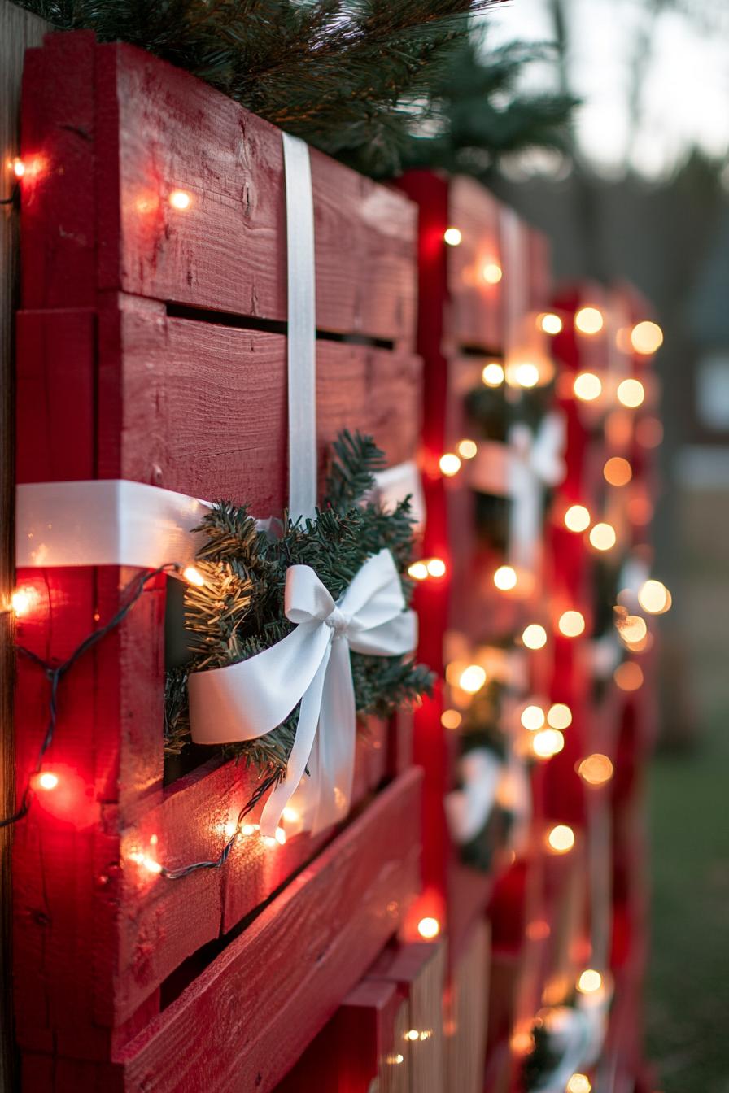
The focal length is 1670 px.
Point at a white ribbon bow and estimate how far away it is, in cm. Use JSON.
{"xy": [311, 685], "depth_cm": 115.4}
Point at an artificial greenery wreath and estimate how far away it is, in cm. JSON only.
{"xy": [260, 594], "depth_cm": 113.1}
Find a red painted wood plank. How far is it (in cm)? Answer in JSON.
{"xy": [233, 404], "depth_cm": 113.4}
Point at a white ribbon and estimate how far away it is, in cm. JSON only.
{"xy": [301, 327], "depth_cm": 122.2}
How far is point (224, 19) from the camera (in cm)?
107.7
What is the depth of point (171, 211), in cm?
104.7
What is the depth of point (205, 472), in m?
1.098
